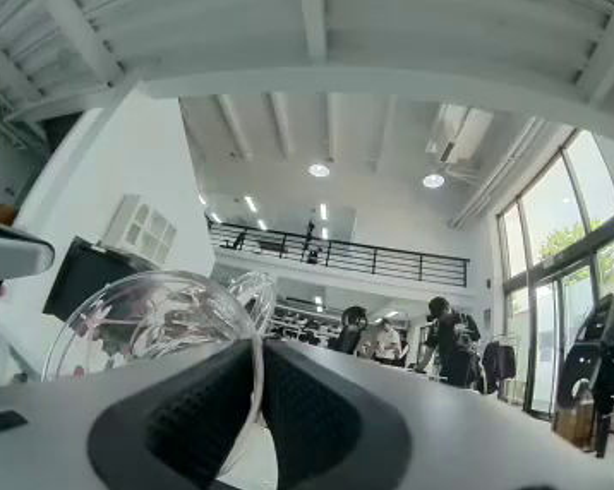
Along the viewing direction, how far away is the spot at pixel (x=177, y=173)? The camera is 3.536 meters from the spot at pixel (x=177, y=173).
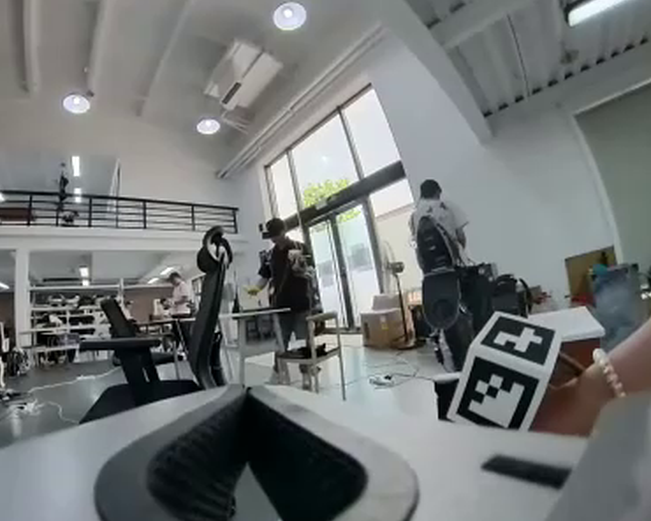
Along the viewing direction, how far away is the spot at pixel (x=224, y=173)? The camera is 7.068 meters from the spot at pixel (x=224, y=173).
